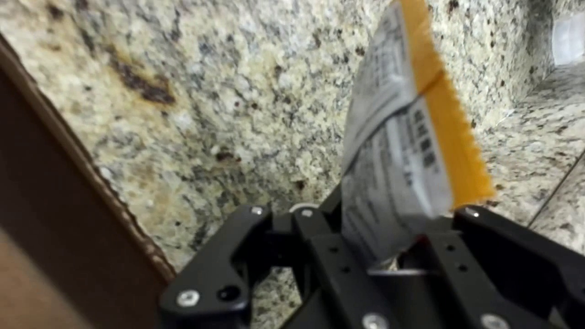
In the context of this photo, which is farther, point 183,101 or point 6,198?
point 183,101

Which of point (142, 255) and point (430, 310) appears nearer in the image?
point (430, 310)

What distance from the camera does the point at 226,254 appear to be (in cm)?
10.1

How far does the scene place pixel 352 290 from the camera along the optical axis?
7.9 centimetres

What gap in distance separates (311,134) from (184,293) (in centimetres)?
13.4

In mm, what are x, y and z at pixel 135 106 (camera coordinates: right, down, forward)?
(-70, -26, 147)

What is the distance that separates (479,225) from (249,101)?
0.120m

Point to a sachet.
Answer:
[397, 150]

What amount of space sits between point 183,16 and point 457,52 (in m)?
0.220

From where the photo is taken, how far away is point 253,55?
0.175 meters

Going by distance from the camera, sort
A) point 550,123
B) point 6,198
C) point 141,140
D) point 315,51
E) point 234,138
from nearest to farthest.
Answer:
1. point 6,198
2. point 141,140
3. point 234,138
4. point 315,51
5. point 550,123

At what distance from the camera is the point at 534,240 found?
10.9 centimetres

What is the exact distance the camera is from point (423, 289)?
0.090 metres

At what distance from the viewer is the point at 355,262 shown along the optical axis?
9.2cm

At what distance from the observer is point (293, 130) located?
0.640 feet

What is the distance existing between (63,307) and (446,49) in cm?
29.1

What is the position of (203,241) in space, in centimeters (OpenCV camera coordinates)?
(-4.7, 4.0, 17.4)

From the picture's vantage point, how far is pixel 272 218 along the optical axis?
0.131m
